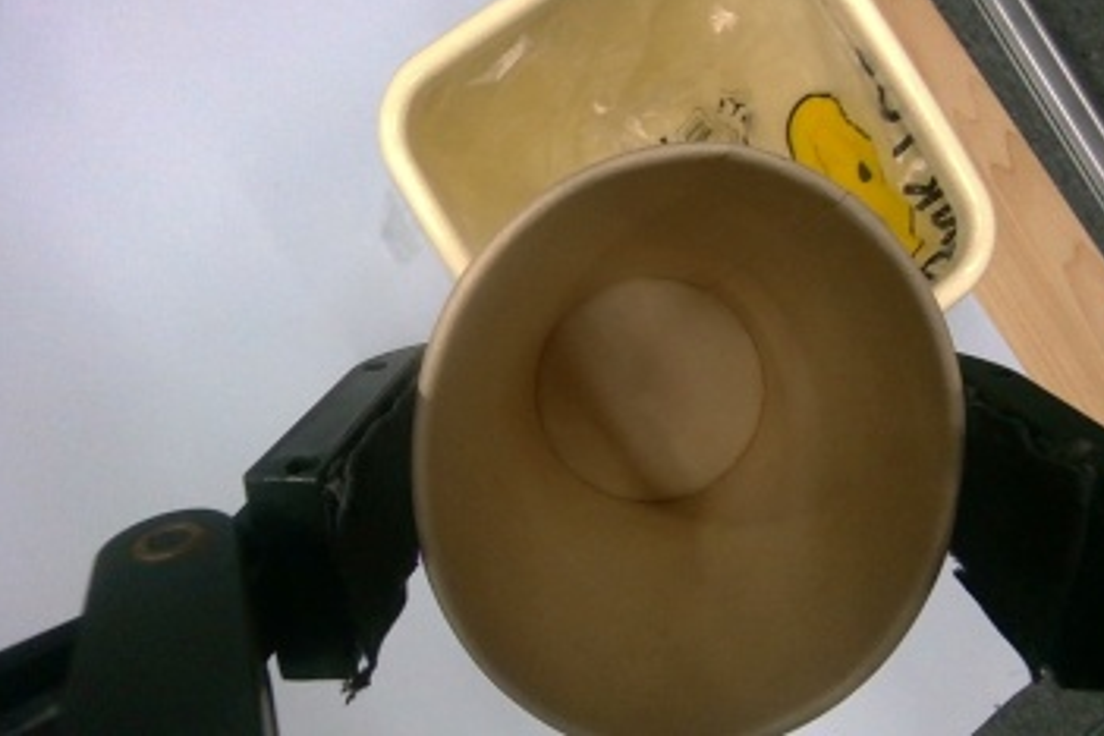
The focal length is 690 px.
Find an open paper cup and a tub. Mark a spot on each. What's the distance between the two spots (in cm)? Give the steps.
Open paper cup: at (680, 454), depth ≈ 16.2 cm
Tub: at (426, 102), depth ≈ 20.9 cm
Offset in the image plane ≈ 12.5 cm
Depth offset = 20.9 - 16.2 = 4.7 cm
Total distance = sqrt(offset in the image plane^2 + depth offset^2) = sqrt(12.5^2 + 4.7^2) = 13.4 cm
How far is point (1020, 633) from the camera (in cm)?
7.7
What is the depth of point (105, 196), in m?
0.324
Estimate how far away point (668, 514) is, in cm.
15.6
